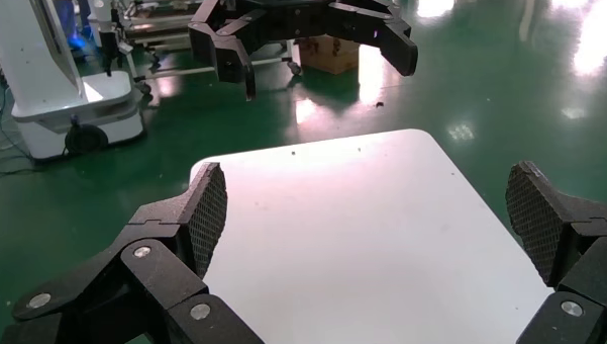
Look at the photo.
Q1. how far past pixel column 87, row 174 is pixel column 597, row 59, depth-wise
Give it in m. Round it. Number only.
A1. 0.7

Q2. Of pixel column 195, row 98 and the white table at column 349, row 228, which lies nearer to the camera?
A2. white table at column 349, row 228

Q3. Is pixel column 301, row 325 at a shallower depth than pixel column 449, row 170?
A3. yes

